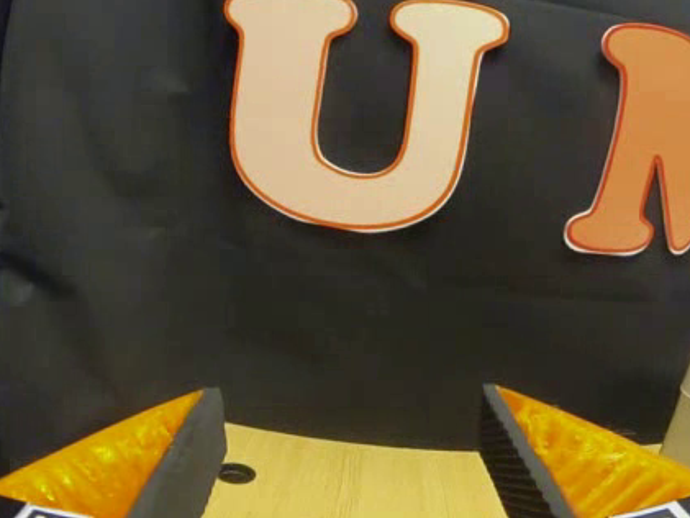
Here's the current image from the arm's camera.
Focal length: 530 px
How much extra depth does the spot at pixel [236, 384] have over the spot at pixel [31, 197]? Report lengths in meters.
0.236
Is it more than 0.17 metres from the camera to the spot at pixel [533, 505]? (yes/no)
No
What distance separates the spot at pixel [369, 49] from the camera? Report lengths in meters.
0.605
What's the camera depth reading for the spot at pixel [23, 36]? Report lengths in meters.
0.539
